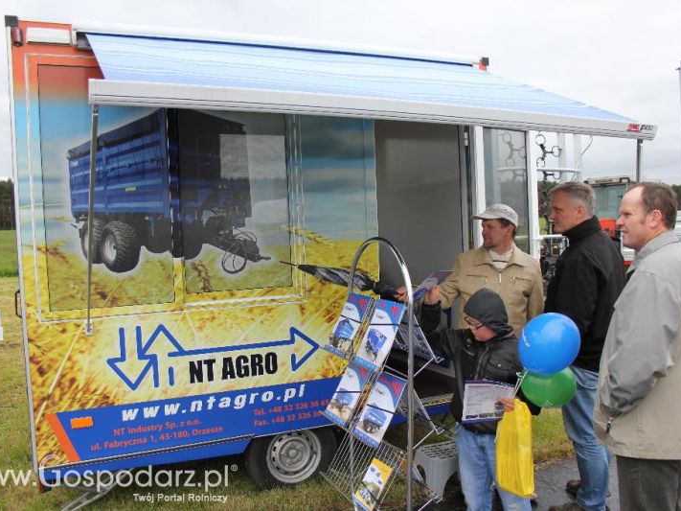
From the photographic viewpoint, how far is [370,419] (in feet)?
10.4

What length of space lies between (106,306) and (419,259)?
2.91 metres

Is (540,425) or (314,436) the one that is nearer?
(314,436)

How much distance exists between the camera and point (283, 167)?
3.84m

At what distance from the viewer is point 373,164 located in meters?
4.14

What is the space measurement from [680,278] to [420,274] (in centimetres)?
319

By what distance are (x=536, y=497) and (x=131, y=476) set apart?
263 cm

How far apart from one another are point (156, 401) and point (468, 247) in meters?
2.65

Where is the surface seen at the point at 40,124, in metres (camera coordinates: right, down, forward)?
(-1.59, -0.70, 3.18)

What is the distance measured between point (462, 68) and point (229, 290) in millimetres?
2428

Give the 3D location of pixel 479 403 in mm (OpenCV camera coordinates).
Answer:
(651, 692, 2837)

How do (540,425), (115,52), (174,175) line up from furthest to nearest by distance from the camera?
(540,425) > (174,175) > (115,52)

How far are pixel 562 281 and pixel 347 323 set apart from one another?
1207 millimetres

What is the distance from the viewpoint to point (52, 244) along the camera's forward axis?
321 centimetres

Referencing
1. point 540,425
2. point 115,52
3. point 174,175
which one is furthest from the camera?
point 540,425

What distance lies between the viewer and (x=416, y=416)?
362cm

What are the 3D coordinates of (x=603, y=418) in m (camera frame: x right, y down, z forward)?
(1.09, 0.68, 2.52)

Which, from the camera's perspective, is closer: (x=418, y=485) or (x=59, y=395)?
(x=59, y=395)

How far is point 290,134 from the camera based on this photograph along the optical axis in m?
3.86

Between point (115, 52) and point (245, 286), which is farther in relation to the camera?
point (245, 286)

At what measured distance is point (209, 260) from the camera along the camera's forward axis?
3.63 m

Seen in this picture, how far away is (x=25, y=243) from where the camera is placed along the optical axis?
3150mm

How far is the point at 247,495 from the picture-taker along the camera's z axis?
388cm
